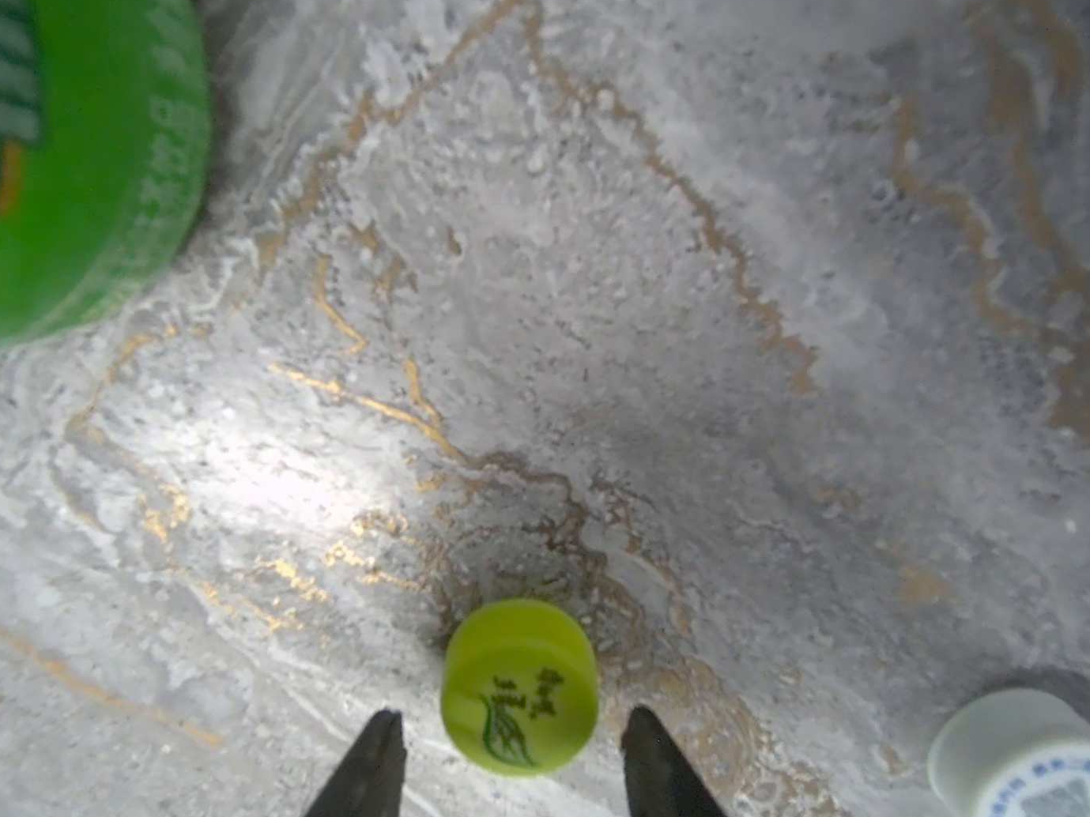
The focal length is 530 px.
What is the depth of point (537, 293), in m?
0.087
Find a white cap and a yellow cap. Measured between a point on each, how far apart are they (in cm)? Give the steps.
White cap: at (1037, 783), depth ≈ 9.8 cm
Yellow cap: at (520, 664), depth ≈ 8.8 cm
Gap in the image plane ≈ 9.8 cm
Depth gap = 9.8 − 8.8 = 1.0 cm
Distance = √(gap in the image plane² + depth gap²) = √(9.8² + 1.0²) = 9.9 cm
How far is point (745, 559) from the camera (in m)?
0.100
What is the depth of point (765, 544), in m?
0.099
